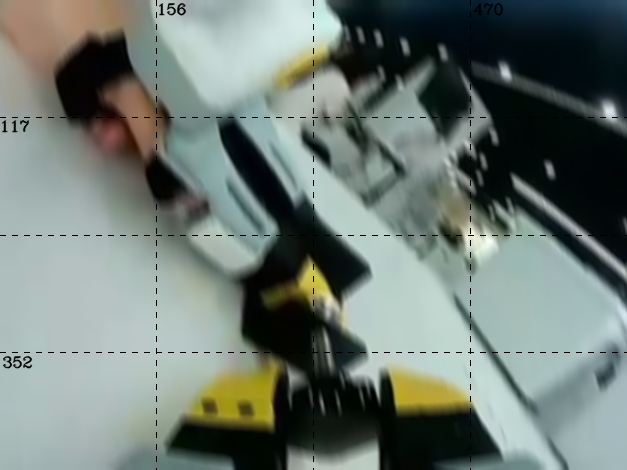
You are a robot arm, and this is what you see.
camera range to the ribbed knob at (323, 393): 106 millimetres
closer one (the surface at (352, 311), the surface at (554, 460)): the surface at (352, 311)
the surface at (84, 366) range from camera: 85 millimetres
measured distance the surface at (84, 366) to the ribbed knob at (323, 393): 73 millimetres
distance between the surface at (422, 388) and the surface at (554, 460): 613 millimetres
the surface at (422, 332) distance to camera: 425 millimetres
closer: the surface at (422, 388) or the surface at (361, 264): the surface at (422, 388)
